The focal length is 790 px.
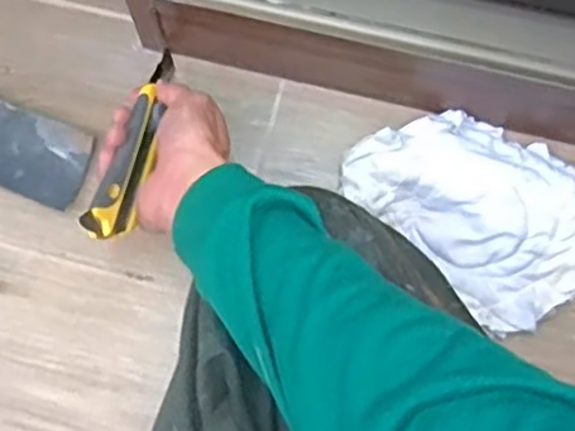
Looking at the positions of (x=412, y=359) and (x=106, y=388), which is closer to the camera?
(x=412, y=359)

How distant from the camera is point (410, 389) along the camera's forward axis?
0.347 meters

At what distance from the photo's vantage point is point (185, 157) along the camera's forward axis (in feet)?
1.571

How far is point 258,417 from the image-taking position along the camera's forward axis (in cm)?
43.7

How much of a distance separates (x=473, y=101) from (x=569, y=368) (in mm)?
198

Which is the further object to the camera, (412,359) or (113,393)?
(113,393)

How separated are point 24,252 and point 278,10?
0.853ft

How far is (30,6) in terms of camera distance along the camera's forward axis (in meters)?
0.625

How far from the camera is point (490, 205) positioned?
1.879 ft

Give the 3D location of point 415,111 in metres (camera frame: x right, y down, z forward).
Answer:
(0.096, -0.080, 0.602)

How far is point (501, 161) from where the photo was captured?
1.925 ft

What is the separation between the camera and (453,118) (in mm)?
594

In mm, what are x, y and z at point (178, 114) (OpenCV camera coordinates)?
(-70, -66, 503)

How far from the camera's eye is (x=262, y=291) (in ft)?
1.352

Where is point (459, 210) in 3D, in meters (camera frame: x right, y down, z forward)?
(0.122, -0.006, 0.578)

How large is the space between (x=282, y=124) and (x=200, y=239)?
0.190 meters

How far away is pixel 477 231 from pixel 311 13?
0.195m

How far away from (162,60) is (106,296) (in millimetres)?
182

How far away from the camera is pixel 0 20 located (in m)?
0.624

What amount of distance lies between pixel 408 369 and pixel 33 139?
0.368 metres
